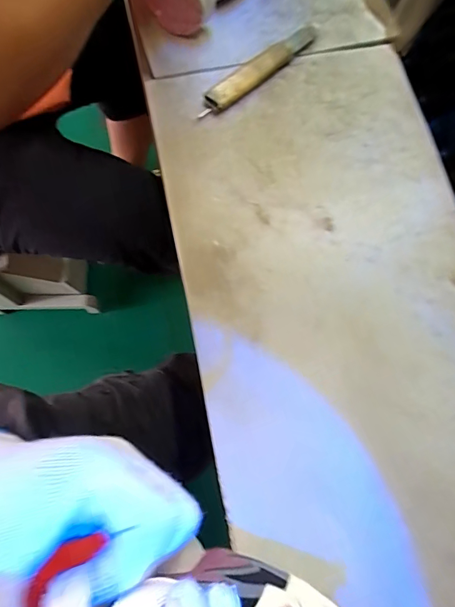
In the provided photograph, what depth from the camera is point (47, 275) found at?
97.5 centimetres

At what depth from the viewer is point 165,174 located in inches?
17.53

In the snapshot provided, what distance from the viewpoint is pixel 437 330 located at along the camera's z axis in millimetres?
401

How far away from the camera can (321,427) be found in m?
0.375

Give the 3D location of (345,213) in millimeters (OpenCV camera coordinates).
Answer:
(123, -94, 430)

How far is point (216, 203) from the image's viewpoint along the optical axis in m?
0.431

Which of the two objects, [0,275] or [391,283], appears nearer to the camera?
[391,283]

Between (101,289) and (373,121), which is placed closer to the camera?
(373,121)

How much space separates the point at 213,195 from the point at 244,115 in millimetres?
104

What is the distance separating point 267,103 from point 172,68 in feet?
0.371

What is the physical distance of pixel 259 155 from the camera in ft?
1.454

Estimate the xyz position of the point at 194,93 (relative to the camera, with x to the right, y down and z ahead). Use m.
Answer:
(-0.036, -0.233, 0.457)

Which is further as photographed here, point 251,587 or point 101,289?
point 101,289

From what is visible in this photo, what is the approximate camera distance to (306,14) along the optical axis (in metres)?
0.500

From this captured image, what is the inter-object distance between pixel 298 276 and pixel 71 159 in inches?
12.31

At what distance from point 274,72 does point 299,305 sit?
27.2 centimetres

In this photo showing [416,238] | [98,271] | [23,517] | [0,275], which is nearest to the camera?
[23,517]

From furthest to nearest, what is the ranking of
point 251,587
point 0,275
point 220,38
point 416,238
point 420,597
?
1. point 0,275
2. point 220,38
3. point 416,238
4. point 420,597
5. point 251,587

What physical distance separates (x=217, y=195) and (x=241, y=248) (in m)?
0.067

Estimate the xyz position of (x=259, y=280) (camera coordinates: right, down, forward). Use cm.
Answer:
(3.1, -2.3, 40.7)

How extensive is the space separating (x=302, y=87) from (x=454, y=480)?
0.433 meters

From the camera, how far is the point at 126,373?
23.07 inches

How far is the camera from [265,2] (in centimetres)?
49.3
